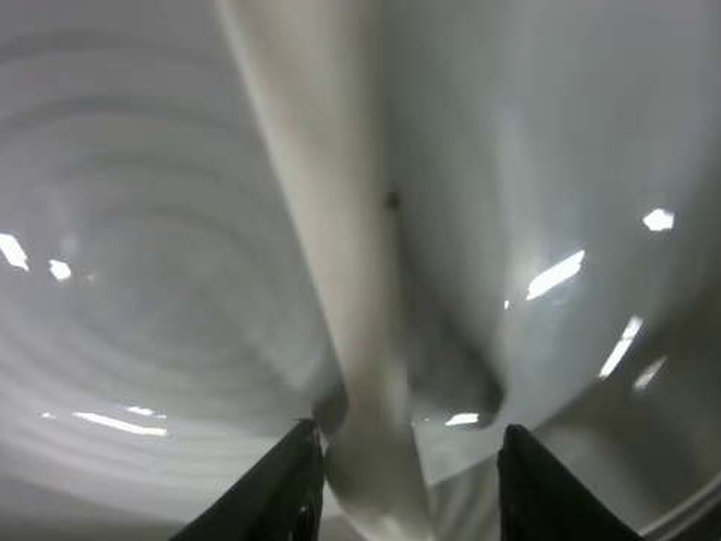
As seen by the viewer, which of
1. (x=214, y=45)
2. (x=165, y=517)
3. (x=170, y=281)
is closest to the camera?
(x=214, y=45)

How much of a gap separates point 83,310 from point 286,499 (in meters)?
0.05

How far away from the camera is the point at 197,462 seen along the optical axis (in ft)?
0.36

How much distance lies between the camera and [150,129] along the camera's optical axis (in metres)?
0.07

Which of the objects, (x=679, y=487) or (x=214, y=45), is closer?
(x=214, y=45)

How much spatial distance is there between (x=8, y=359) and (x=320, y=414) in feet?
0.19

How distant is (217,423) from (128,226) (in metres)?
0.05

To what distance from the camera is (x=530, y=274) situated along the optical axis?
77 mm

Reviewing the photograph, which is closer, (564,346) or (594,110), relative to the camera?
(594,110)

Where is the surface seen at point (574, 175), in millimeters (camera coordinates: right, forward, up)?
(30, 67, 14)

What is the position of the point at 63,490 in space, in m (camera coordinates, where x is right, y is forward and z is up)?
(-0.068, 0.118, -0.051)

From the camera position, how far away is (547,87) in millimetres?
59

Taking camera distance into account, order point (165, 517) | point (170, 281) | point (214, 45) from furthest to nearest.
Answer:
point (165, 517), point (170, 281), point (214, 45)

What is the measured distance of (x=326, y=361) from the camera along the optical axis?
8.8 cm

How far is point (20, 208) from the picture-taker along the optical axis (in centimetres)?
7.4

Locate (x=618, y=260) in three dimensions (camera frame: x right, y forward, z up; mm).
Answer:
(41, 74, 2)

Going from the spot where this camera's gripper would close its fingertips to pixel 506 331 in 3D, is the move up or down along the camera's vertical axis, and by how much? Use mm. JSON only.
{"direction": "up", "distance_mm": 24}

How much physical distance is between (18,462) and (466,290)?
4.07 inches

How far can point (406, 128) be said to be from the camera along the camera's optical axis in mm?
64

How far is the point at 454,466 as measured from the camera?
0.355ft

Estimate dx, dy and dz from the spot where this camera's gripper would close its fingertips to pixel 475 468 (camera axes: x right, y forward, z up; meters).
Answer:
(0.018, 0.014, -0.010)

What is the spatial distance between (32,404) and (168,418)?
2.5 centimetres

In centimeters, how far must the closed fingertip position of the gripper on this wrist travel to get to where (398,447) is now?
0.5

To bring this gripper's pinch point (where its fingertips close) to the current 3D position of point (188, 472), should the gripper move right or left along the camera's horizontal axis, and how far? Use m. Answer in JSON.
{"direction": "left", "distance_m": 0.047}

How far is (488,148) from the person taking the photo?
0.07 m

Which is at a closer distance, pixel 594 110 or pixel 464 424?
pixel 594 110

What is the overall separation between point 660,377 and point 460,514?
5.8 cm
